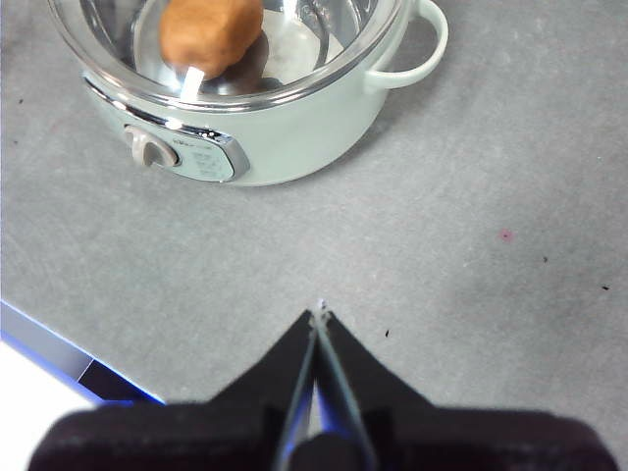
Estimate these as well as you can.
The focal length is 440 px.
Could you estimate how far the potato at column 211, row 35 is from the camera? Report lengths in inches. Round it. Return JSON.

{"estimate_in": 12}

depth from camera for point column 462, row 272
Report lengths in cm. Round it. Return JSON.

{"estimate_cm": 37}

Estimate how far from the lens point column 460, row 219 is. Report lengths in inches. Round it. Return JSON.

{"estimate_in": 15}

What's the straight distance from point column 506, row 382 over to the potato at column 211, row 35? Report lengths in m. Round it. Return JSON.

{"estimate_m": 0.34}

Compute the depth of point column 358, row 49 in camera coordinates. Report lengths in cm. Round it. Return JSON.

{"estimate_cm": 27}

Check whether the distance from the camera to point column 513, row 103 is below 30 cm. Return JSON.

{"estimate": false}

